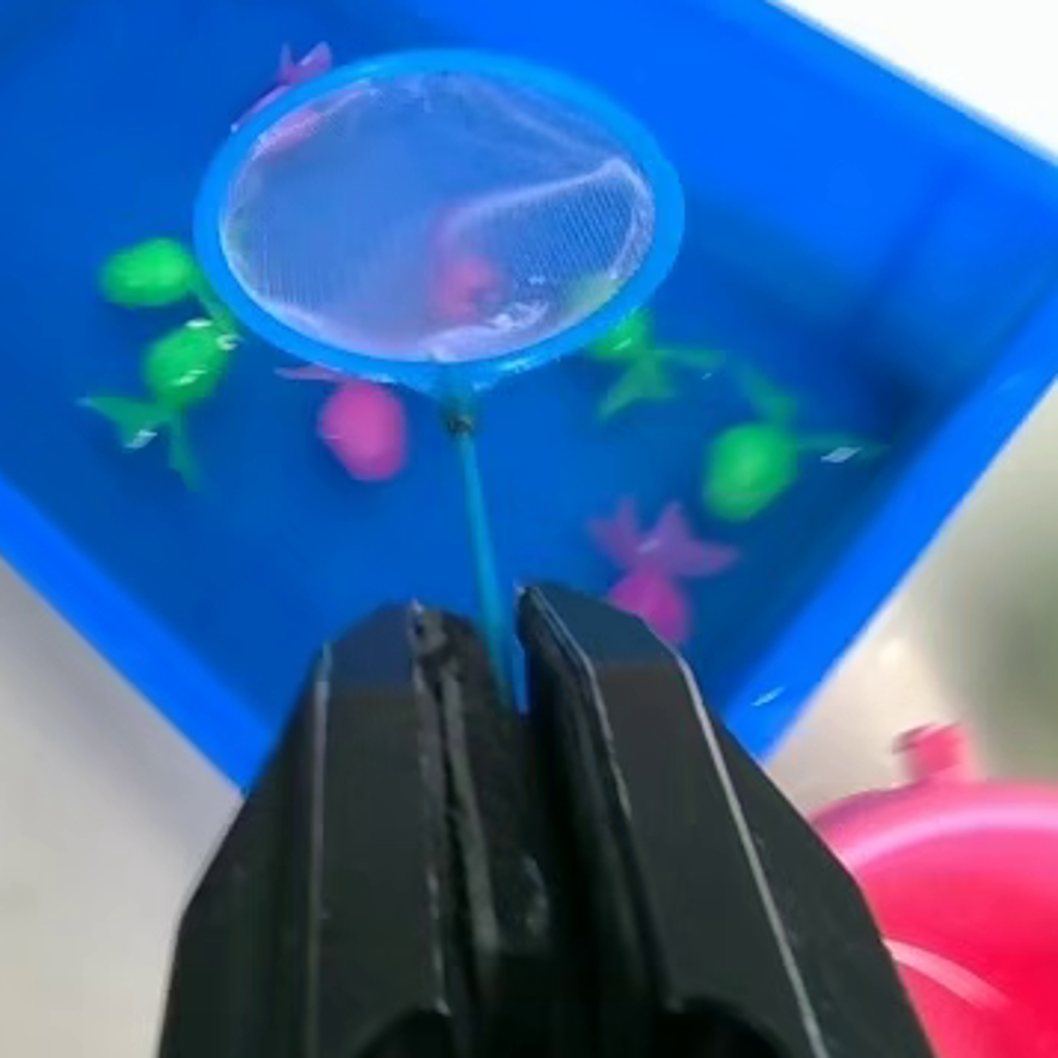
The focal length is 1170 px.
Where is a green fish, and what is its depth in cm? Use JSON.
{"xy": [185, 368], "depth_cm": 26.8}
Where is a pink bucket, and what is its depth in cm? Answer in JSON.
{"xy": [1047, 1000], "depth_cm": 20.4}
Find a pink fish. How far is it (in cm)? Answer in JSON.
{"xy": [665, 555], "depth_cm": 25.5}
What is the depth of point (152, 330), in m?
0.288
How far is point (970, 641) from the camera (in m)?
0.255
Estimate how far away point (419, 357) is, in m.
0.167
